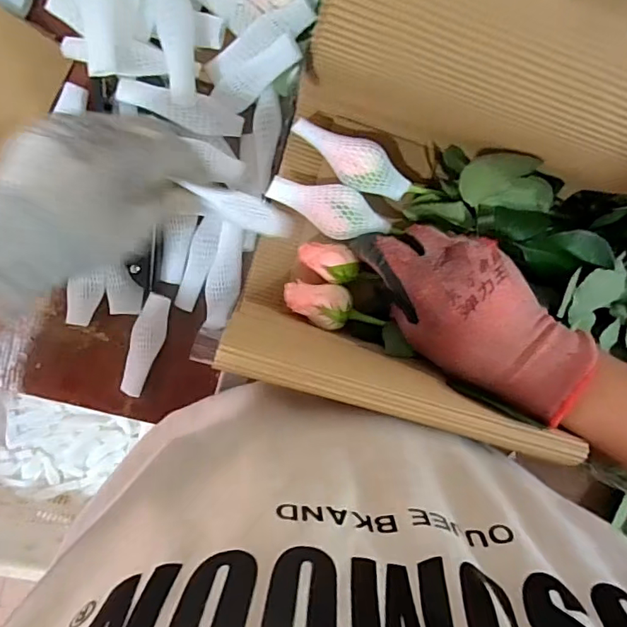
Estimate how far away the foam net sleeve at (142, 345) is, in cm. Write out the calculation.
Opposite edges: (163, 296), (127, 396)
Physical size: about 8.5 cm
Size in the image = sqrt((163 - 127)^2 + (396 - 296)^2) = 106 px
Focal length: about 500 px
Depth = focal length * physical size / size in the image = 500 * 8.5 / 106 = 40.1 cm
